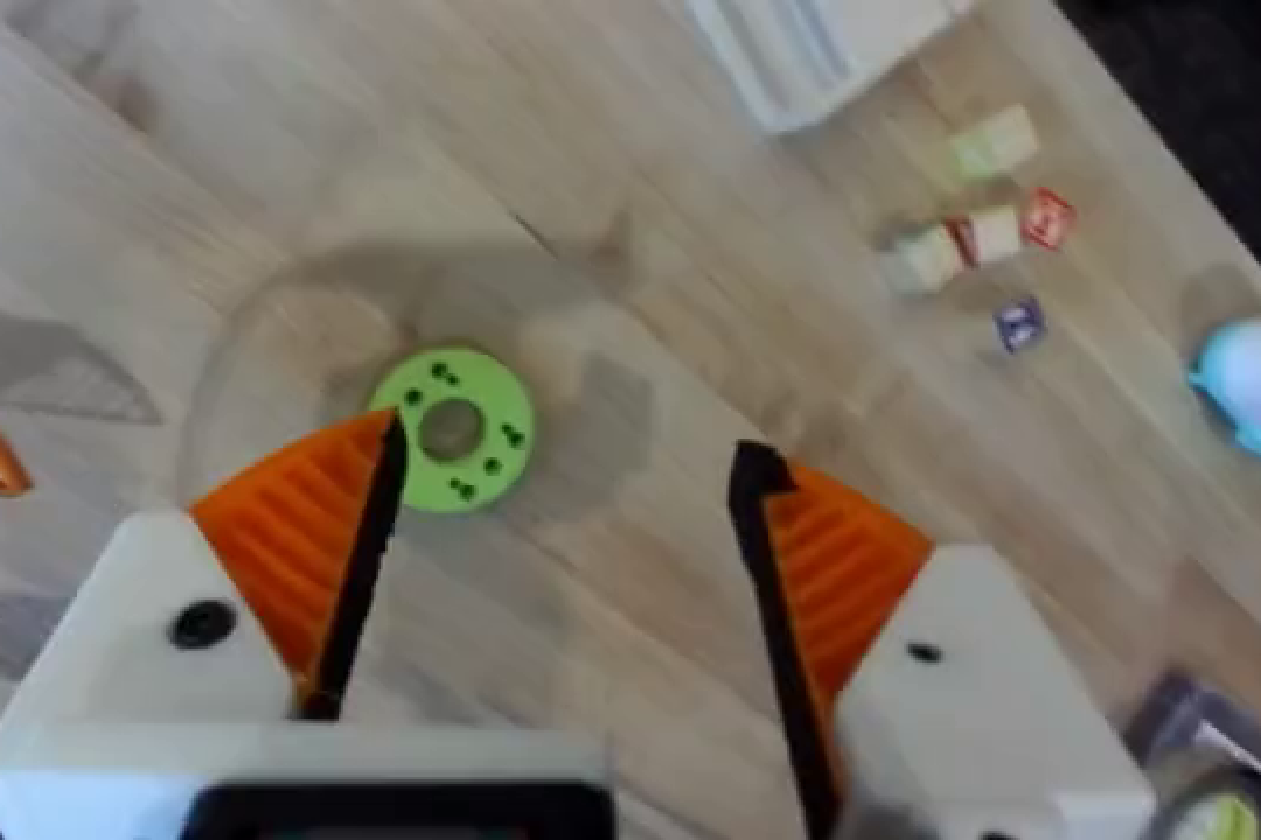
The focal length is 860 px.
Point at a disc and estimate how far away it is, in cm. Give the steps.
Pixel: (454, 388)
Edge pixels: (431, 351), (487, 505)
Apparent size = sqrt((487 - 431)**2 + (505 - 351)**2) = 164 px
Actual size ~ 8.7 cm
Depth = focal length * actual size / apparent size = 860 * 8.7 / 164 = 45.6 cm
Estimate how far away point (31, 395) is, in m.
0.416
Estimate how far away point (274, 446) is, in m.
0.447
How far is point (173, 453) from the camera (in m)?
0.435
